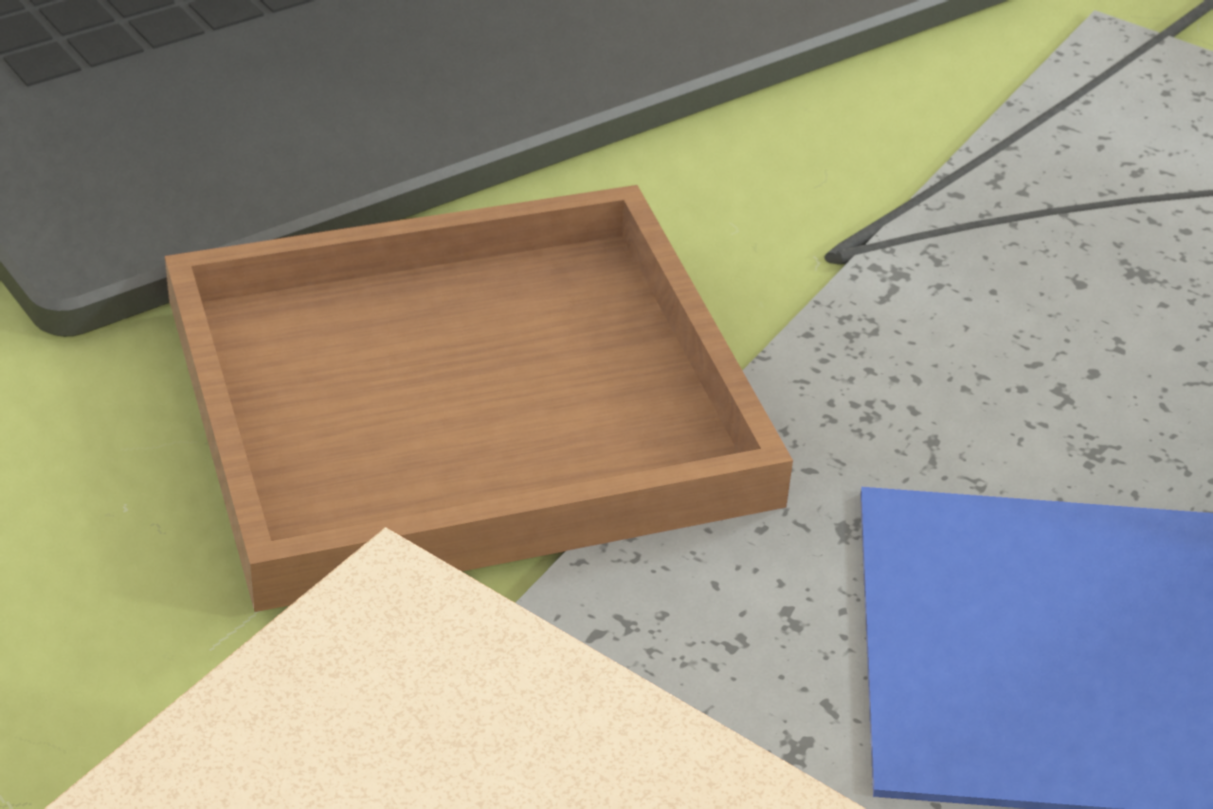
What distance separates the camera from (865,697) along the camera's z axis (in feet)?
1.48

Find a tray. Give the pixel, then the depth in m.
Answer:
(466, 388), 0.513 m

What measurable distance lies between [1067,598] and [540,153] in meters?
0.20

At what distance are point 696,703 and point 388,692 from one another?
101mm

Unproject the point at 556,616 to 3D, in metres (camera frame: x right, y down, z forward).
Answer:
(-0.011, 0.046, 0.463)

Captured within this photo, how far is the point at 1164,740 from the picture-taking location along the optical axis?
1.450 feet

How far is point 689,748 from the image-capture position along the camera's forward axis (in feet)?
1.17

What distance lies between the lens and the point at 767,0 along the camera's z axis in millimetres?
644

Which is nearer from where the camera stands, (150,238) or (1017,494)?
(1017,494)

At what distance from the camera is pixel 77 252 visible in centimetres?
53.6

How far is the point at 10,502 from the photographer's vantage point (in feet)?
1.59

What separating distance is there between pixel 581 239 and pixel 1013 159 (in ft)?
0.43

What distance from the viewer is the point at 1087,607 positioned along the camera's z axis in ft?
1.54

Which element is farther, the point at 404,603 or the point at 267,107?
the point at 267,107

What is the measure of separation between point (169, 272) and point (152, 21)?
0.12 meters

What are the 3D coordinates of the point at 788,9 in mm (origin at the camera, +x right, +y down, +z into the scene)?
(54, -118, 641)

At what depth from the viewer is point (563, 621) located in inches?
18.20

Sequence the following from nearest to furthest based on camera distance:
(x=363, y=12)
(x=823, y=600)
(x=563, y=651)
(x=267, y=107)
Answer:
(x=563, y=651) → (x=823, y=600) → (x=267, y=107) → (x=363, y=12)
